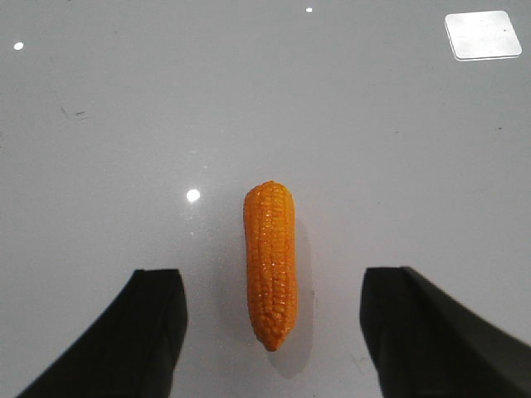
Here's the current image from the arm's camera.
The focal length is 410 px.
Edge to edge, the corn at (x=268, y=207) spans 3.7 cm.
